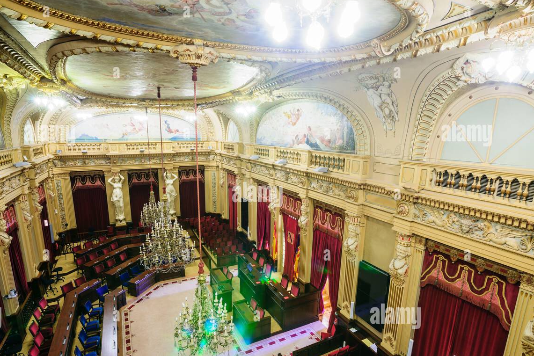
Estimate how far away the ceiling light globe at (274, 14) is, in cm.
212.3
